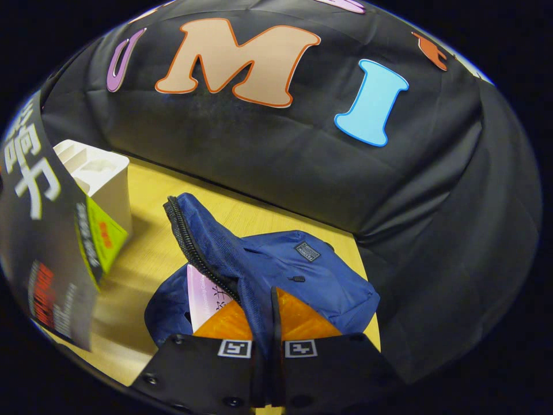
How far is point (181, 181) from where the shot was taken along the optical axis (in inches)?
22.86

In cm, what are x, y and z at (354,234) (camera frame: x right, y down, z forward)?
(30.2, 11.7, 66.2)

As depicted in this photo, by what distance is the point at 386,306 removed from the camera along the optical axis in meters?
0.630

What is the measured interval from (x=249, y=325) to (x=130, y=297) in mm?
292

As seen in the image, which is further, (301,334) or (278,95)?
(278,95)

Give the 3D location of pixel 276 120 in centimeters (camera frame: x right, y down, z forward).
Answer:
(0.3, -25.7, 43.3)

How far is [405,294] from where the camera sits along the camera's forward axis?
0.564m

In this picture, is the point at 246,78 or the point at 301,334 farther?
the point at 246,78

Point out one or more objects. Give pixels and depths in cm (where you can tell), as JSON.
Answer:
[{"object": "white bookshelf", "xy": [97, 172]}, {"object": "pink book", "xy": [199, 294]}, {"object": "blue schoolbag", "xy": [302, 271]}, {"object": "yellow table", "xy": [152, 253], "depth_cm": 31.0}]

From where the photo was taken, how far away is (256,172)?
53.4 cm

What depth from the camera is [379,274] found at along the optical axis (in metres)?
0.721

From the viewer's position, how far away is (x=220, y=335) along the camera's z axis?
71mm

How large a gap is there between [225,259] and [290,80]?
1.544 feet

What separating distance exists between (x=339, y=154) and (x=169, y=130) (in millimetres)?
509

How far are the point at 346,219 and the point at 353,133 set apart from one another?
1.070 feet

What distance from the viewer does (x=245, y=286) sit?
0.112m

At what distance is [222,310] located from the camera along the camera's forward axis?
0.318 feet

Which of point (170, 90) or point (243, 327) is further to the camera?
point (170, 90)
